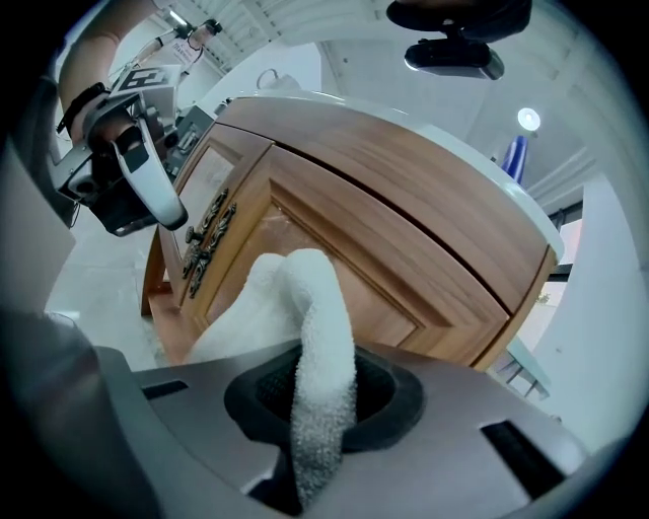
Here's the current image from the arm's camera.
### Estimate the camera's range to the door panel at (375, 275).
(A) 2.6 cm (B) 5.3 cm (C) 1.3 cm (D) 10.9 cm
D

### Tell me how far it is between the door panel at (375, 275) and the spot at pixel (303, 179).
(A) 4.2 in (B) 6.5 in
A

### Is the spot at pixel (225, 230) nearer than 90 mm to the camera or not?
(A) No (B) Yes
A

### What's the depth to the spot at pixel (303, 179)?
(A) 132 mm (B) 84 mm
A

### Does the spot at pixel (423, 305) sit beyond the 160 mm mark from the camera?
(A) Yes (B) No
B

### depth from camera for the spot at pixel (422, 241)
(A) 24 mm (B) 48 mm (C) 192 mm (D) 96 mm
D

